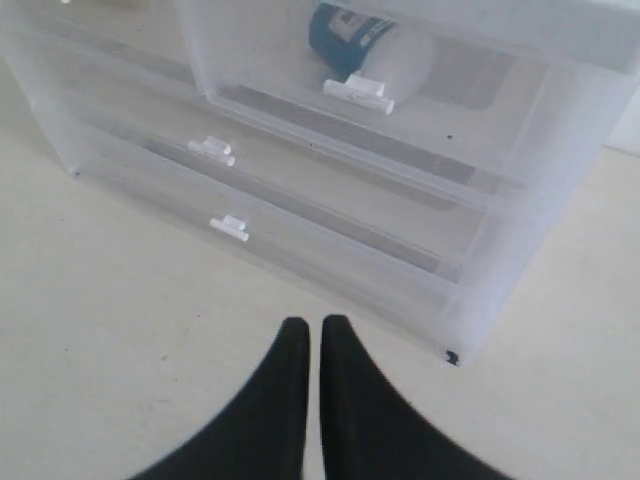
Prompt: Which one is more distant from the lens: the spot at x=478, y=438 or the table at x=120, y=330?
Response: the table at x=120, y=330

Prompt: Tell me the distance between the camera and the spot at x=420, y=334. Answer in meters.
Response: ~0.327m

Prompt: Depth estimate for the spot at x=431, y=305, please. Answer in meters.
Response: ~0.297m

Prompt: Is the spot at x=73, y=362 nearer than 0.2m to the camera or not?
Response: no

